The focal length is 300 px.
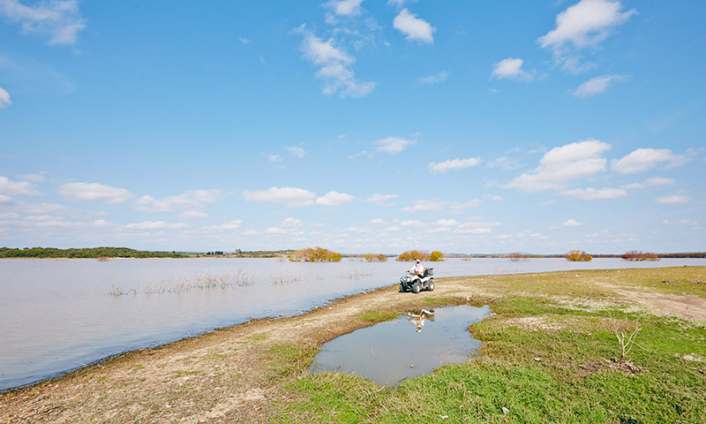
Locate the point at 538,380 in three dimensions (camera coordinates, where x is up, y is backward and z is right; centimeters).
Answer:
(-487, -859, 538)

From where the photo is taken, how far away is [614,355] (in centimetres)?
996

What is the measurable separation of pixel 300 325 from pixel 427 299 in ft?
41.0

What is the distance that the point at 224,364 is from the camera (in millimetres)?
10945

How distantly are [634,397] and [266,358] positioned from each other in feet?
36.9

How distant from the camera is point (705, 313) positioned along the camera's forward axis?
1543 cm

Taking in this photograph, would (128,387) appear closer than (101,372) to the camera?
Yes

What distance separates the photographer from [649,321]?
14.2 meters

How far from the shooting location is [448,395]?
7.98m

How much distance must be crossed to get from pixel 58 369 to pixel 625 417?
1911 cm

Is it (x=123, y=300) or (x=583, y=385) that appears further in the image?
(x=123, y=300)

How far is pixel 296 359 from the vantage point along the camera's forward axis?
459 inches

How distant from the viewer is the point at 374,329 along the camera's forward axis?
17328mm

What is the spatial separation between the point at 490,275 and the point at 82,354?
162ft

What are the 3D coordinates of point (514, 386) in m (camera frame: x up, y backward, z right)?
(-4.88, -8.30, 4.53)

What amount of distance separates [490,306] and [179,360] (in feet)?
66.8

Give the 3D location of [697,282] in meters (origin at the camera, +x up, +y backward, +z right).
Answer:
(-6.45, -27.25, 31.69)

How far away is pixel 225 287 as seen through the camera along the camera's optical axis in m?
38.8

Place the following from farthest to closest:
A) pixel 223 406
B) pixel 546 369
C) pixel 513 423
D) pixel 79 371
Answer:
1. pixel 79 371
2. pixel 546 369
3. pixel 223 406
4. pixel 513 423

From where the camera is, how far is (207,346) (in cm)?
1357

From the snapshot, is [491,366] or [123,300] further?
[123,300]

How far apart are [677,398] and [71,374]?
61.9ft

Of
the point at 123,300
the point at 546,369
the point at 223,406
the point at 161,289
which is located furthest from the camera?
the point at 161,289
